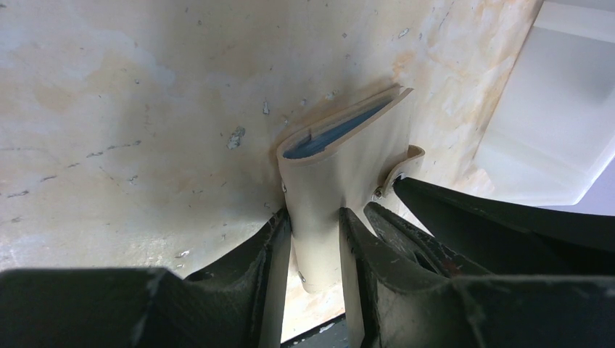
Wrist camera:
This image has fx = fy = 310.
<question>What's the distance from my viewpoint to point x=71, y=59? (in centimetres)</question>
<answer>About 7.2 centimetres.</answer>
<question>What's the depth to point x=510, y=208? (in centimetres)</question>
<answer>About 12.2 centimetres.</answer>
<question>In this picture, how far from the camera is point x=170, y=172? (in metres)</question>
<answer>About 0.103 metres.</answer>
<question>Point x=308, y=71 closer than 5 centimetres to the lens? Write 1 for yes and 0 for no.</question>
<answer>0</answer>
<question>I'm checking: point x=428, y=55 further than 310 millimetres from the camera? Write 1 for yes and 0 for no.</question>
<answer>0</answer>
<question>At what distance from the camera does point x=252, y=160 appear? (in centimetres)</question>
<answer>About 12.2 centimetres.</answer>
